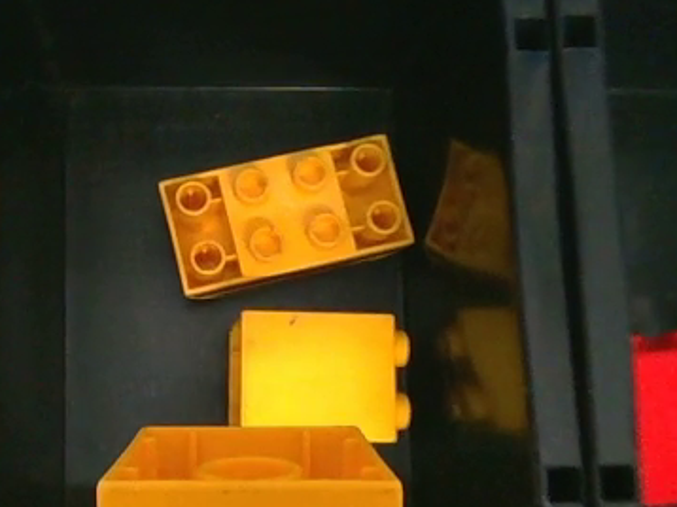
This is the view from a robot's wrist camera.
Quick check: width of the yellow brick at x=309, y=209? 3.1cm
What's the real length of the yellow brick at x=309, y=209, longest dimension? 6.3cm
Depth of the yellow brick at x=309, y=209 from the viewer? 20.0cm
